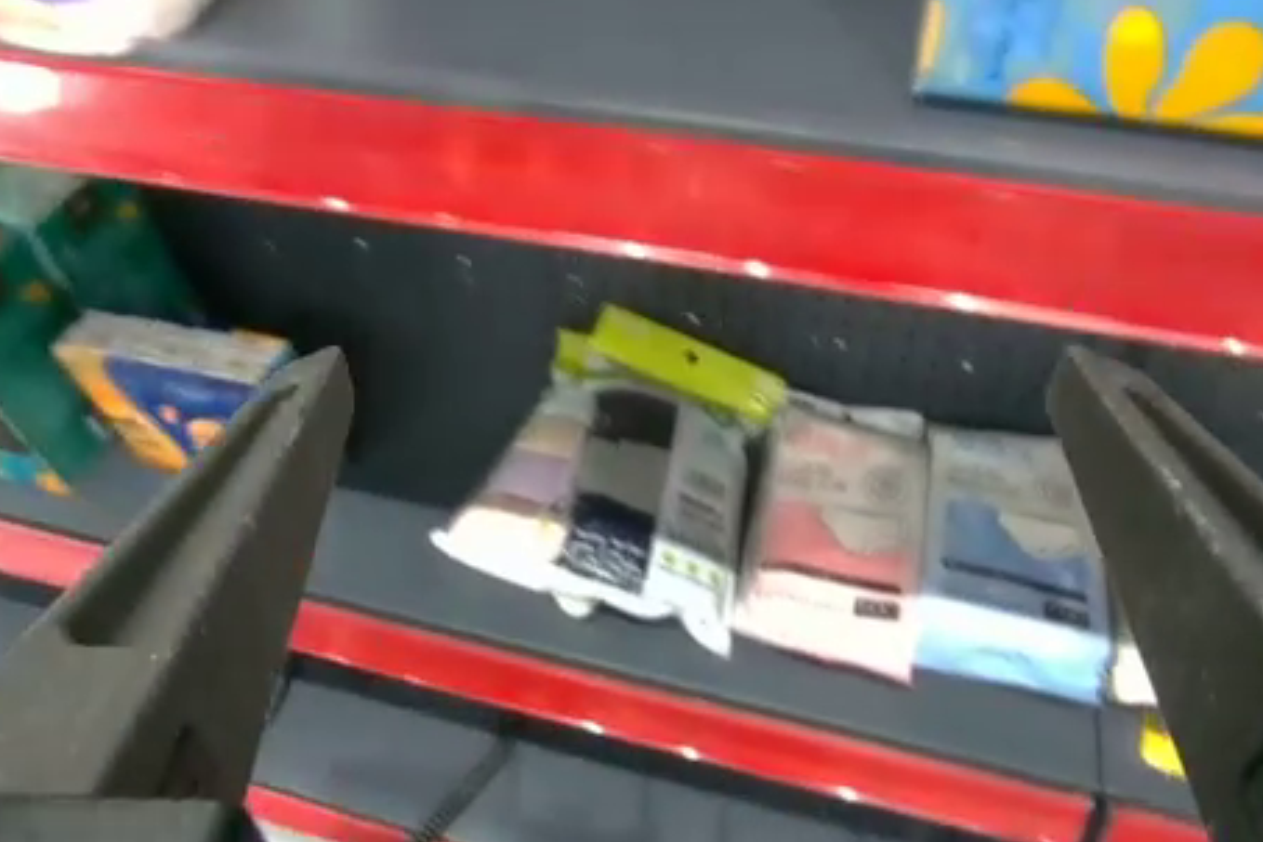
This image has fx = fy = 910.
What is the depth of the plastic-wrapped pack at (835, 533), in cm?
71.4
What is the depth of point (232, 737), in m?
0.085
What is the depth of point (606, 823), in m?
0.891
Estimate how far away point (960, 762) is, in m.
0.611
